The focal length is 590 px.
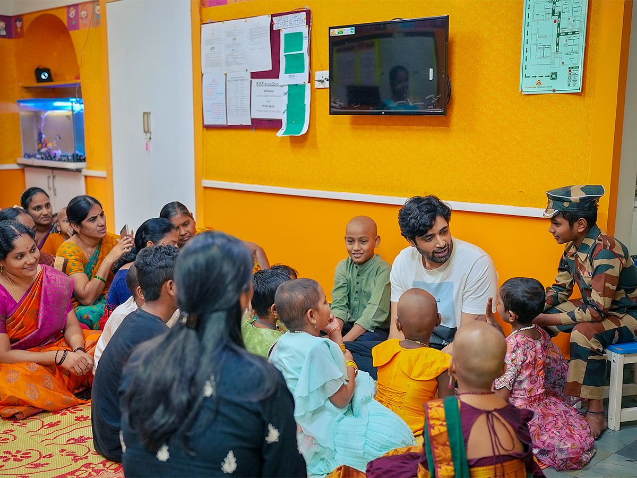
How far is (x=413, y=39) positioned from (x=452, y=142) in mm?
651

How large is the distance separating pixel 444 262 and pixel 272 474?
1.95 m

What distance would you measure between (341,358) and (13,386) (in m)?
1.81

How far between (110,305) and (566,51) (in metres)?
2.82

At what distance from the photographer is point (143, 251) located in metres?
2.42

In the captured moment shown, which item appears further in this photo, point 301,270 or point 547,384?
point 301,270

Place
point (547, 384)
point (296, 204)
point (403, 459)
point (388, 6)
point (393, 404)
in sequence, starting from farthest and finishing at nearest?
point (296, 204) > point (388, 6) > point (547, 384) > point (393, 404) > point (403, 459)

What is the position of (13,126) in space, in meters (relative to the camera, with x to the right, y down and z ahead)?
(-3.81, -1.41, 7.38)

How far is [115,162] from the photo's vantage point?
593cm

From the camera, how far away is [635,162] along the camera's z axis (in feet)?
10.5

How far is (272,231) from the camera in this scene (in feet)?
15.3

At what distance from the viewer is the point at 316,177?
431 cm

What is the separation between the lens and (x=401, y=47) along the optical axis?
3598mm

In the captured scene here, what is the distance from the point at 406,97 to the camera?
3.63 metres

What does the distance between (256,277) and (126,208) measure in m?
3.55

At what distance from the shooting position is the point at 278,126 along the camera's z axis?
447cm

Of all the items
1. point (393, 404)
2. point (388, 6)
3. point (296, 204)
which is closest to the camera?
point (393, 404)

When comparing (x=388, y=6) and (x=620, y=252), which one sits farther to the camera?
(x=388, y=6)

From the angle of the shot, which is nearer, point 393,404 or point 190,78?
point 393,404

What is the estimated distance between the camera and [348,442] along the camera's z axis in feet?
7.52

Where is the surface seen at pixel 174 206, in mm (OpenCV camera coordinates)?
(-954, -217, 3936)

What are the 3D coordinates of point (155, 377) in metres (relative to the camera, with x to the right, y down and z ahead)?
(-0.35, 0.30, 1.28)

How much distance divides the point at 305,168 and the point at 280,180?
28 cm
